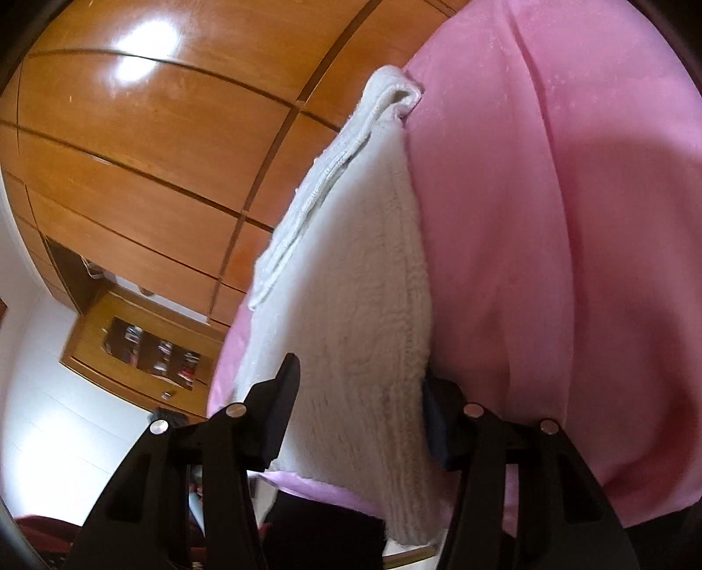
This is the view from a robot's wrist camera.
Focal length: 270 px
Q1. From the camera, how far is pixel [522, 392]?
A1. 68 mm

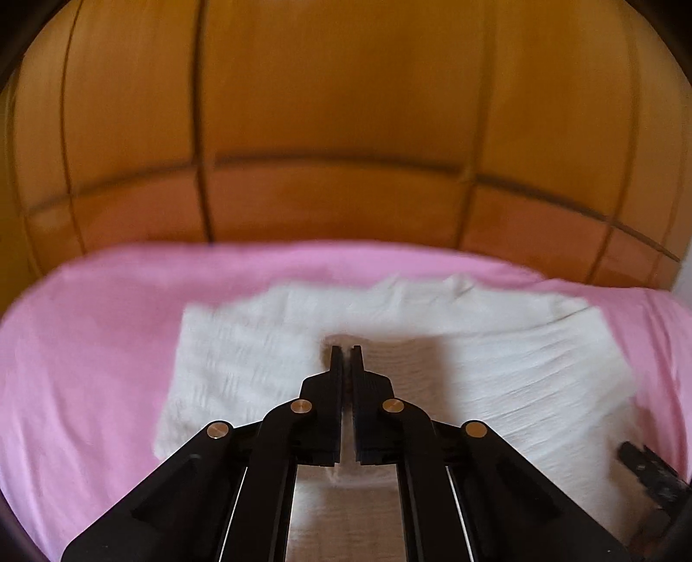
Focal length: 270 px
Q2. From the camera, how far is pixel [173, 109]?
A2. 282 mm

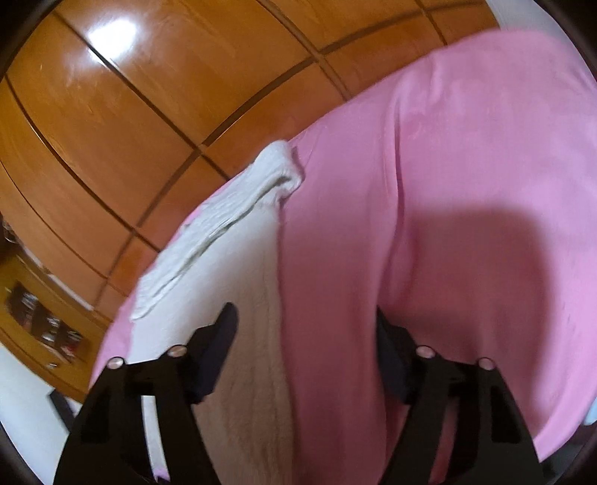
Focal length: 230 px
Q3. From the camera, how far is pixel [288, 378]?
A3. 116 mm

